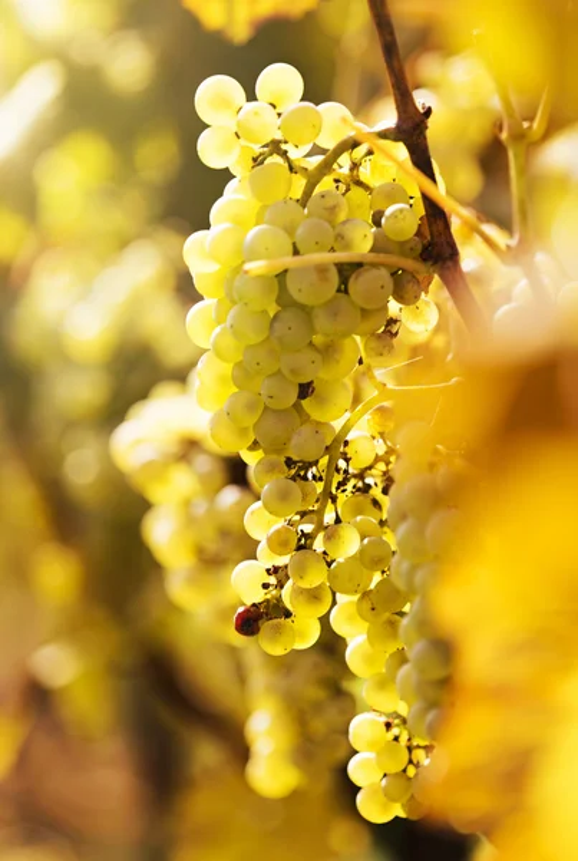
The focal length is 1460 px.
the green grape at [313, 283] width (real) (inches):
0.5
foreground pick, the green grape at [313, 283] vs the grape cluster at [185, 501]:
green grape
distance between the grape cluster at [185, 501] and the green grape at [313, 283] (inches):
10.9
